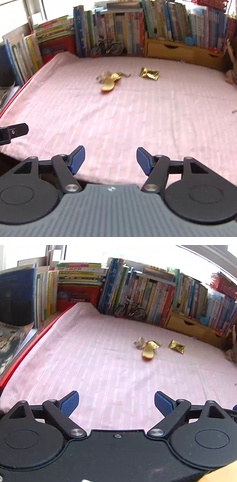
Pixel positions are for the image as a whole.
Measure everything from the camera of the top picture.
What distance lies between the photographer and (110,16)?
0.514 meters

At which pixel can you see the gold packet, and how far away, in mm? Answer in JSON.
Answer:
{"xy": [149, 73], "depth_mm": 480}

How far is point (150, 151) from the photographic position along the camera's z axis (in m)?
0.302

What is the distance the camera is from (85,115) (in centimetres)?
38.2

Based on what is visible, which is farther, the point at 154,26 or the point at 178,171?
the point at 154,26

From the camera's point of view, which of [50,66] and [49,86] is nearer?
[49,86]

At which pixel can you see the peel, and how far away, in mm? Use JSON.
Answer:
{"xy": [109, 85], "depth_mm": 451}

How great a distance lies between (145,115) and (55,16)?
39.69 inches

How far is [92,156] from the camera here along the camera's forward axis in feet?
0.985

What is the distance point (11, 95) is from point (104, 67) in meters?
0.419

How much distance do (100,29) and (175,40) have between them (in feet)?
1.255

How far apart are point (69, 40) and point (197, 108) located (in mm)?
650

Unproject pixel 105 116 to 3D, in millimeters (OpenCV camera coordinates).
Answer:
(-36, -5, 375)

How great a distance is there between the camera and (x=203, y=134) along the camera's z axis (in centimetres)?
31.5

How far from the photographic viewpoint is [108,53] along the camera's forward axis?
26.09 inches

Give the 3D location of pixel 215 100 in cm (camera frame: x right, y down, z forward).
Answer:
(35.2, -6.5, 39.9)

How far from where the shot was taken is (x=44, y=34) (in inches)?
21.80

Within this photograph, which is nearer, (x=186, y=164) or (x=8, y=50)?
(x=186, y=164)

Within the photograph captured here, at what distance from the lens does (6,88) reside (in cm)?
45.2
